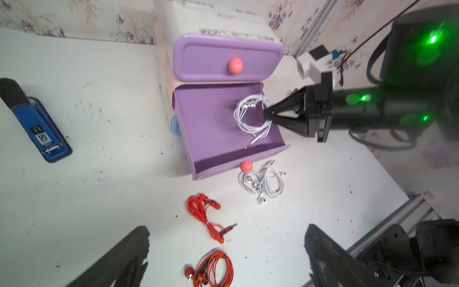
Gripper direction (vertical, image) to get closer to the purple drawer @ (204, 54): up.
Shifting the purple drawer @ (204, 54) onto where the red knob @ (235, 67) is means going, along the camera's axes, 46 mm to the right, 8 mm down and 22 mm forward.
